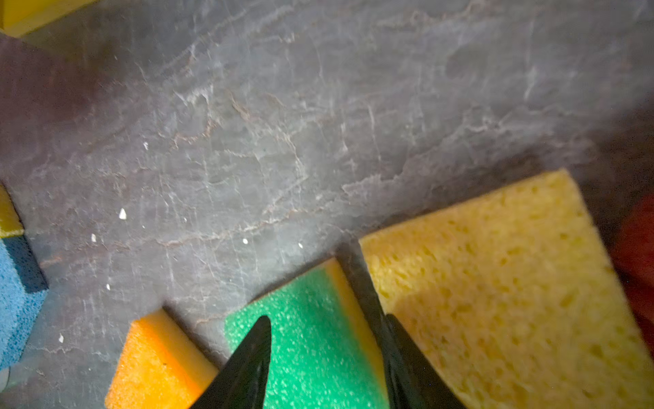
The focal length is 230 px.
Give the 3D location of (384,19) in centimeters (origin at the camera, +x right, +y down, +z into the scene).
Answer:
(3.0, -8.0, 11.1)

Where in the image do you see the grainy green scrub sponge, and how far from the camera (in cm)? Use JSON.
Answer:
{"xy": [311, 347], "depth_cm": 10.6}

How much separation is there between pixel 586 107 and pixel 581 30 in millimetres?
26

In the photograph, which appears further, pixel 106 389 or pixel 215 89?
pixel 106 389

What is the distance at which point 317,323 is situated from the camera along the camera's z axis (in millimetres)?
105

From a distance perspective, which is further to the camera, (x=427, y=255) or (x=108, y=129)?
(x=108, y=129)

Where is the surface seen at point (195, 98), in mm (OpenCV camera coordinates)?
(-87, -64, 157)

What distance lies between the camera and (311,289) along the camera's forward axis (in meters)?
0.107

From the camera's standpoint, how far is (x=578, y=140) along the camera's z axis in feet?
0.281

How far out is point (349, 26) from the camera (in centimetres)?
11.7

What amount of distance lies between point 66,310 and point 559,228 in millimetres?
371

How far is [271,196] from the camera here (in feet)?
0.445

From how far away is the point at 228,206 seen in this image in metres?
0.148

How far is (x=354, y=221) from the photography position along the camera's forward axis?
11.8cm

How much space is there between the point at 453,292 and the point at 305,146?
0.093 metres

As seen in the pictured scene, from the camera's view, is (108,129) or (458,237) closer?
(458,237)

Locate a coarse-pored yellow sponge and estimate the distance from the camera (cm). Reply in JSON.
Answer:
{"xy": [496, 283], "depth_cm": 8.3}

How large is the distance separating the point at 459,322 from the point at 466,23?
0.115 m

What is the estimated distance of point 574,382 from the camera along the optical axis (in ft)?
0.245
